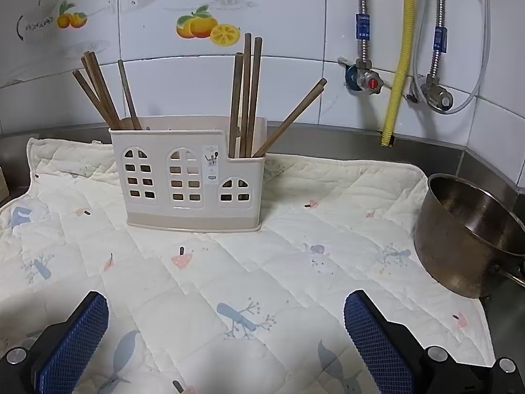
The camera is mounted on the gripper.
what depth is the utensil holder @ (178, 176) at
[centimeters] 36.0 cm
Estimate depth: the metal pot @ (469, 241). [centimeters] 23.9 cm
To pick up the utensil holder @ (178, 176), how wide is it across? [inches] 7.4 in
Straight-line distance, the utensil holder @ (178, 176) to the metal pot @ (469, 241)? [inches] 14.1 in
